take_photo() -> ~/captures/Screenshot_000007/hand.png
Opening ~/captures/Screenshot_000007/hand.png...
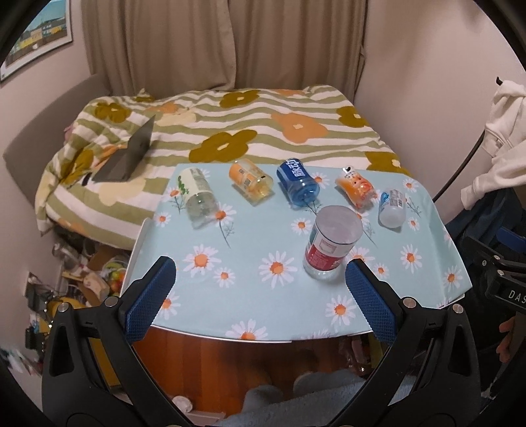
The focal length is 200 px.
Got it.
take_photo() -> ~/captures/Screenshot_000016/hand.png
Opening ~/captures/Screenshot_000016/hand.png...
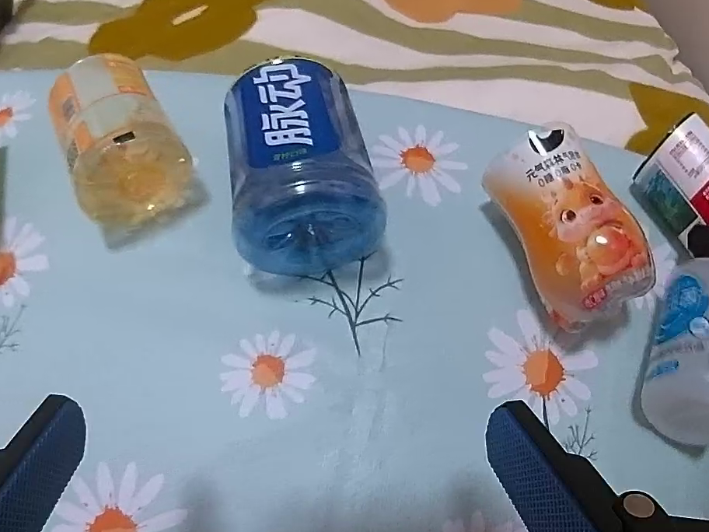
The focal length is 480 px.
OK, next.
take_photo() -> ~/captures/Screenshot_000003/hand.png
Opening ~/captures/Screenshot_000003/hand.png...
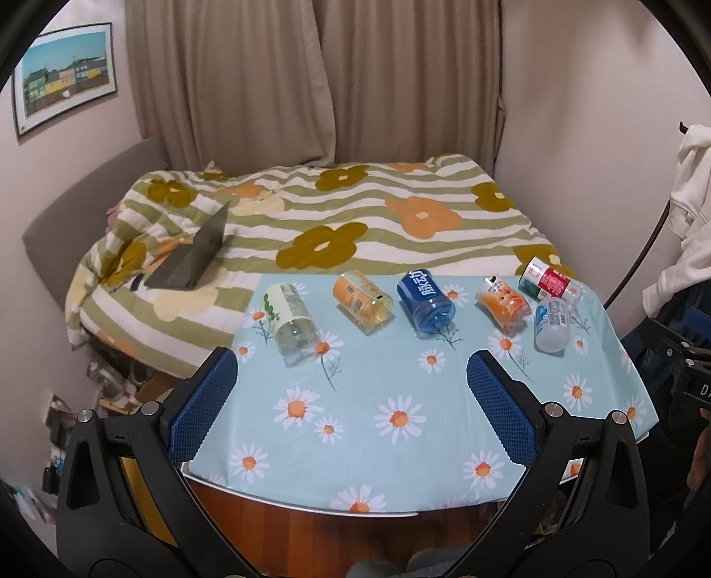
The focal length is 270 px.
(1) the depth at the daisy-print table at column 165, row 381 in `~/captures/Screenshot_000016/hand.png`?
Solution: 0.205 m
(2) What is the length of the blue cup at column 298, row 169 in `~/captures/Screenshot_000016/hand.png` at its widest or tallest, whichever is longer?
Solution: 0.103 m
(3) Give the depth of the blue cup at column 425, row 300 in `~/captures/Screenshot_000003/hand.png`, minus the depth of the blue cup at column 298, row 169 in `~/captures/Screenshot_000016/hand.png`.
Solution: 0.201 m
